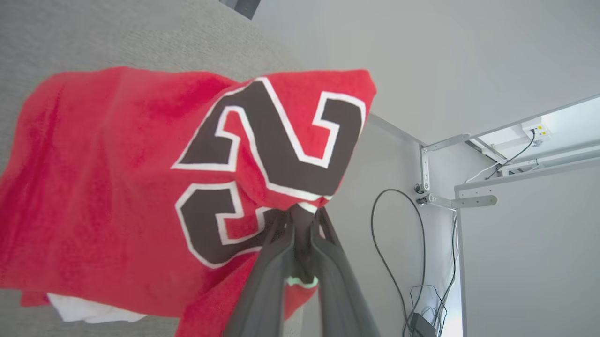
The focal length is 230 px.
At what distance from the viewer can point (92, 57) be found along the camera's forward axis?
0.645ft

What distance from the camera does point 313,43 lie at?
0.580 metres

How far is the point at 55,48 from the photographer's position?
7.15 inches

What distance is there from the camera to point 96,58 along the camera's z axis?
19.9 cm

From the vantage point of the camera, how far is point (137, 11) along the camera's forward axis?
0.770ft

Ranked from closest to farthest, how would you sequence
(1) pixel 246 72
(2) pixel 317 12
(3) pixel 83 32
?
(3) pixel 83 32 < (1) pixel 246 72 < (2) pixel 317 12

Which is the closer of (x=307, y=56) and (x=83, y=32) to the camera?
(x=83, y=32)

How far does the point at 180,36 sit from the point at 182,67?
4.3 centimetres

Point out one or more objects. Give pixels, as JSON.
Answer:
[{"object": "garment", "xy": [117, 187]}, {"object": "metal bracket", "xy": [450, 203]}]

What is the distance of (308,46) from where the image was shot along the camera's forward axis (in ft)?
1.944

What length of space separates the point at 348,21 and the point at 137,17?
446 mm

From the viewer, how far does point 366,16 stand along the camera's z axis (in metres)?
0.502

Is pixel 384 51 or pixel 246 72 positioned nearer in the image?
pixel 246 72

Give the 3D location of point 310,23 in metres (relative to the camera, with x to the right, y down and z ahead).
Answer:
(0.025, -0.378, 0.535)

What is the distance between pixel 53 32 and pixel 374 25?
55.8 centimetres

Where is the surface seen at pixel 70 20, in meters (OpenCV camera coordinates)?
(-0.205, -0.148, 0.194)

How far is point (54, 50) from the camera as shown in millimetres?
181

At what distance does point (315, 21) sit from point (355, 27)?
93 mm
